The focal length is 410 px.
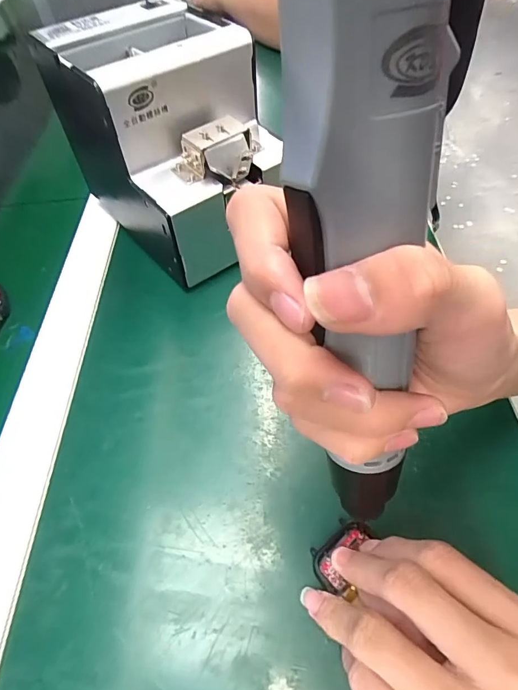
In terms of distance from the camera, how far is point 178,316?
0.328 m

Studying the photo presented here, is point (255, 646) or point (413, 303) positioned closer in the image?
point (413, 303)

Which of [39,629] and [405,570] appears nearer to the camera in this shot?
[405,570]

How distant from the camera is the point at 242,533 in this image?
23.2cm

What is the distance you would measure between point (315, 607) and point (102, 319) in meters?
0.251

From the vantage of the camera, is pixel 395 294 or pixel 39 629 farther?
pixel 39 629

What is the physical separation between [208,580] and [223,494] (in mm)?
45

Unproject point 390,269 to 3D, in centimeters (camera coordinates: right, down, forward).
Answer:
(3.2, -1.8, 9.8)

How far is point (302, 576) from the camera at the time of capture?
0.218 metres

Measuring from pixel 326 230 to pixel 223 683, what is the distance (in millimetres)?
212

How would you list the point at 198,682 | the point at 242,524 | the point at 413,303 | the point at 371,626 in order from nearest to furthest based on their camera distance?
the point at 413,303
the point at 371,626
the point at 198,682
the point at 242,524

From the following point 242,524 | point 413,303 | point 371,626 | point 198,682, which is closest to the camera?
point 413,303

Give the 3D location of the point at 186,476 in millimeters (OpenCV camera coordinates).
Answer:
(-45, 81, 253)

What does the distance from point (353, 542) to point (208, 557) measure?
7.9 cm

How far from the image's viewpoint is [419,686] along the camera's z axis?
0.140 metres

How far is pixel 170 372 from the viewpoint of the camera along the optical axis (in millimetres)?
297

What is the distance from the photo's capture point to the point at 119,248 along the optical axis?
0.380m

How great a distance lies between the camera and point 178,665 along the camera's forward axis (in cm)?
20.0

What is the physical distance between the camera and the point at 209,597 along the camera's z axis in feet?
0.705

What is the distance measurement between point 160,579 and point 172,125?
30.2 centimetres

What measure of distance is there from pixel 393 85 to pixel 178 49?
25.8 cm

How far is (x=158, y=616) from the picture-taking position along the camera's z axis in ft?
0.694

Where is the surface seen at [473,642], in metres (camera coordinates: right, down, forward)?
(0.073, 0.101, 0.139)
